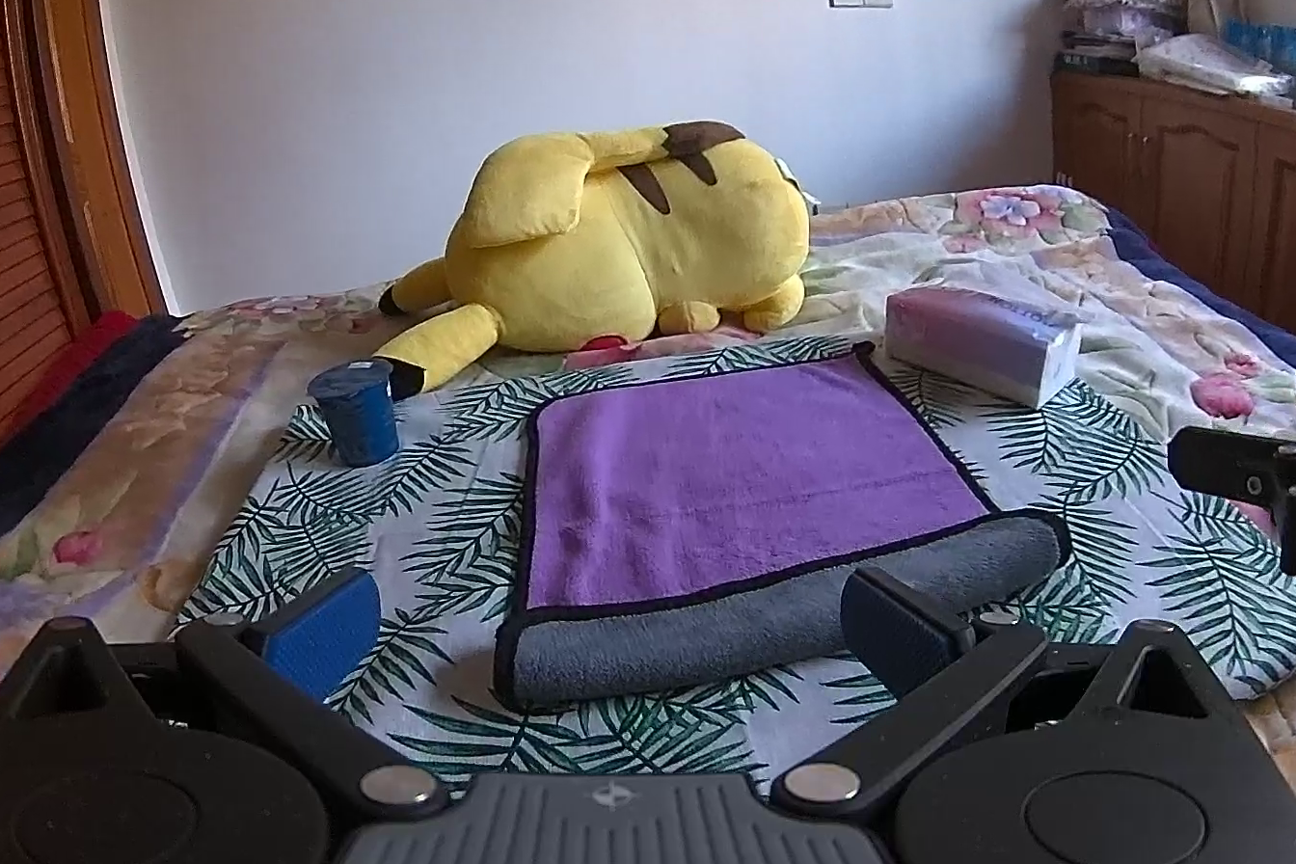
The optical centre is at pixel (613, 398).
What translation vector, in metres, points from the camera to the tissue pack? Axes: x right, y up, z backward. Answer: [0.286, 0.053, -0.505]
Report x, y, z in metres for the yellow plush toy, relative to the camera, with axes x right, y up, z backward. Answer: [0.012, 0.155, -0.707]
Hey, could you tell me where the small blue cup sits relative to the gripper camera? Give me x, y, z in metres, with the axes defined as x right, y up, z backward. Answer: [-0.191, -0.003, -0.508]
